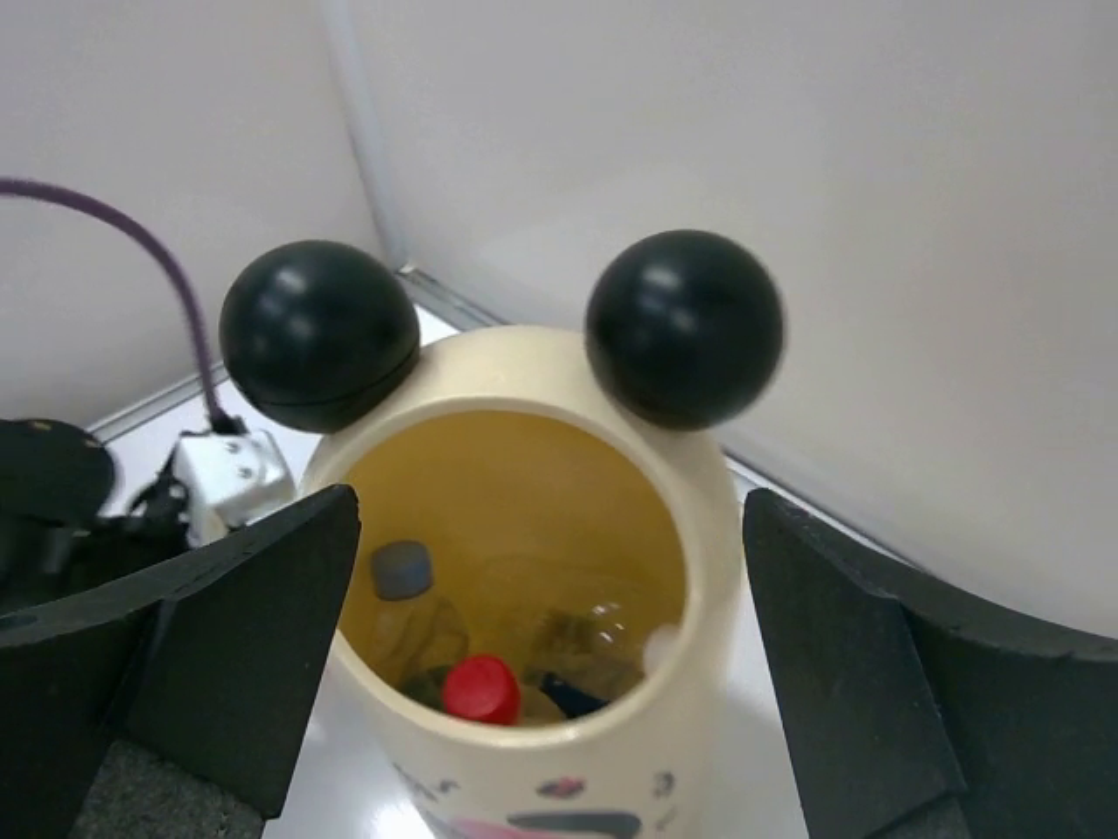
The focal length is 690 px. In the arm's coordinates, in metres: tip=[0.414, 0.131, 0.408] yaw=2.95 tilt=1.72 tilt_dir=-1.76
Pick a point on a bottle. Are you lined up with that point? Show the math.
Bottle: pixel (483, 691)
Where the gripper would land, going straight down: (571, 782)
Error right in the picture ~ -0.037 m
Error up in the picture ~ 0.037 m
Picture right, in the arm's axes = (cos(yaw), sin(yaw)) = (cos(2.95), sin(2.95)) = (-0.982, 0.190)
Picture up, in the arm's axes = (-sin(yaw), cos(yaw)) = (-0.190, -0.982)
Move = error right * picture right + error up * picture up = -0.037 * (-0.982, 0.190) + 0.037 * (-0.190, -0.982) = (0.029, -0.043) m
Goal = tip + move = (0.414, 0.131) + (0.029, -0.043) = (0.443, 0.088) m
Length of the move = sqrt(0.029**2 + (-0.043)**2) = 0.052 m
Lined up (within 0.02 m)? 0.052 >= 0.02, so no
